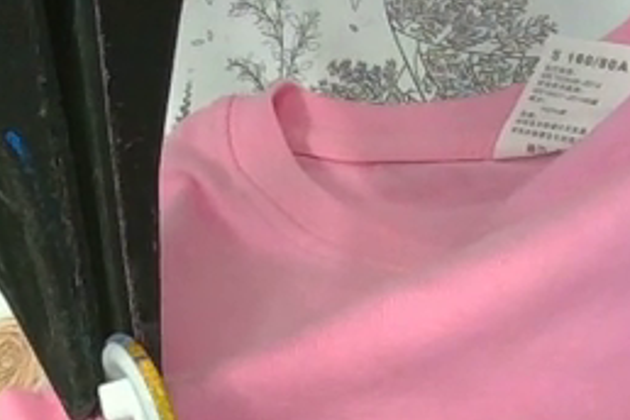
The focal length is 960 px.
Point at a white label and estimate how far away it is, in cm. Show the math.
Position in the image: (582, 79)
Endpoints: (528, 81), (603, 119)
Size in the image = sqrt((603 - 528)^2 + (119 - 81)^2) = 84 px
Actual size: about 2.6 cm
Depth = focal length * actual size / size in the image = 960 * 2.6 / 84 = 29.7 cm
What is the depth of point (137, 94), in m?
0.144
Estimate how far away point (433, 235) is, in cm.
28.8
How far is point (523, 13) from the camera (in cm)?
29.6
